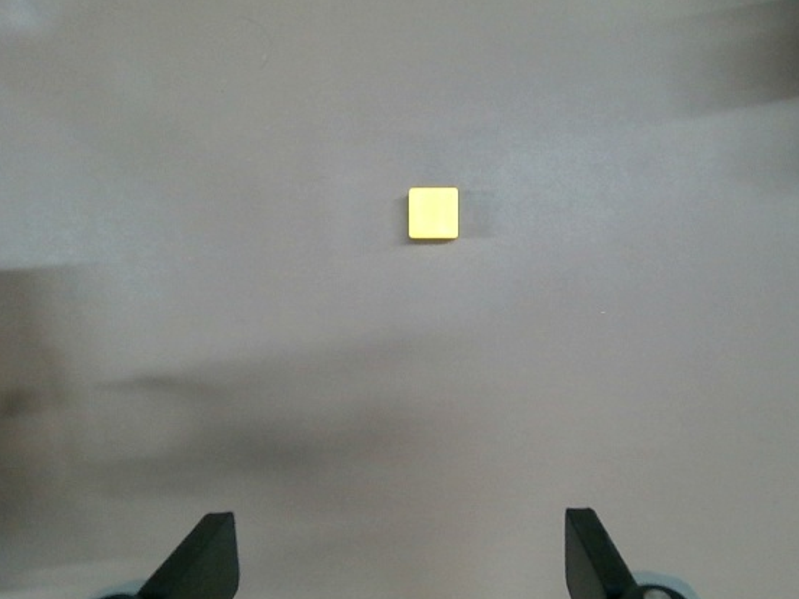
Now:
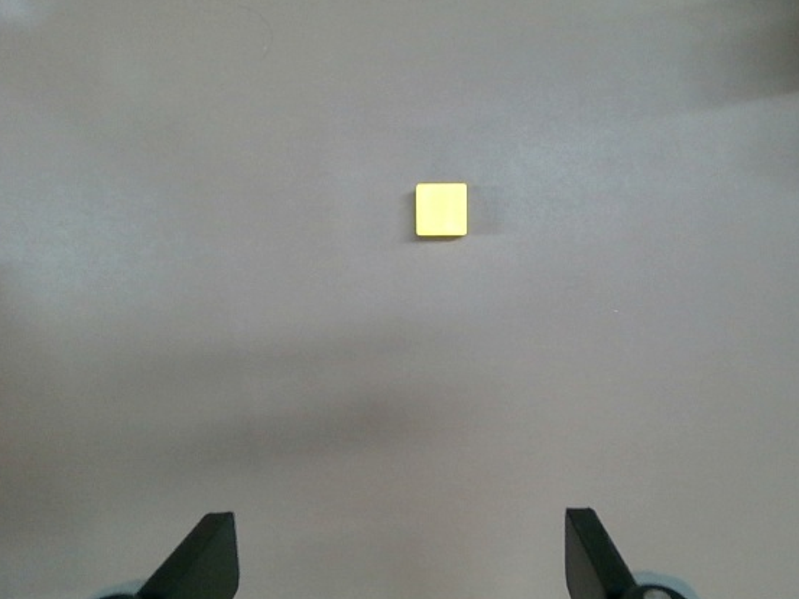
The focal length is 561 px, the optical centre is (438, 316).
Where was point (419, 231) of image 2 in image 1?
[412, 234]
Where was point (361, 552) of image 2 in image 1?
[355, 548]
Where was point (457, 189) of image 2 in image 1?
[448, 193]
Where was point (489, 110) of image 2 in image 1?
[480, 117]
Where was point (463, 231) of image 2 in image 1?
[454, 234]
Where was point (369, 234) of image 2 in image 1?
[363, 237]
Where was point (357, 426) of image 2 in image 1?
[351, 424]
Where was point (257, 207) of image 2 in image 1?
[256, 210]
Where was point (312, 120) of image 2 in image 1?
[309, 126]
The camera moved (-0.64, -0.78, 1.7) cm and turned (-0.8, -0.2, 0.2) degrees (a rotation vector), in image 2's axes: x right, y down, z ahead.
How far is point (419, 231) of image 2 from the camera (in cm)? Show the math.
In image 1: (412, 234)
Lens distortion: small
Corrected for the turn = (412, 234) rotated by (0.8, 0.2, -0.2) degrees = (414, 226)
Disparity in x = 414 - 419 = -5 px, too small to triangulate
Estimated depth ≈ 56.0 cm
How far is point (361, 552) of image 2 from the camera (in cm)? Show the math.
In image 1: (355, 548)
Lens distortion: small
Corrected for the turn = (355, 548) rotated by (0.8, 0.2, -0.2) degrees = (358, 539)
Disparity in y = 539 - 552 = -13 px
Pixels from centre = 539 - 316 = 223 px
Depth = (focal length · move down - pixels from centre · move ahead) / disparity = (561 · (-0.78) - 223 · 1.7) / (-13) = (-437.58 - 379.1) / (-13) = -816.68 / (-13) = 62.8 cm
